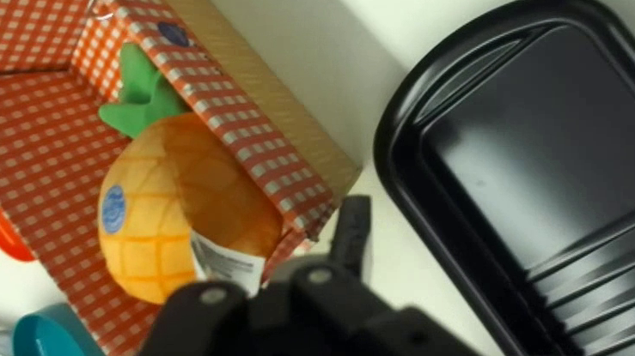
What is the distance between the camera and the plushie at pixel (147,217)? Answer in centimetres.
Answer: 29.0 centimeters
What is the distance between the camera and point (49,256)? Answer in centimetres.
Answer: 41.1 centimeters
What is the distance between the camera and the box at pixel (15,148)? Answer in centimetres.
Answer: 43.7 centimeters
What is the distance between the camera and point (574,19)? Answer in centimetres.
Answer: 26.8 centimeters
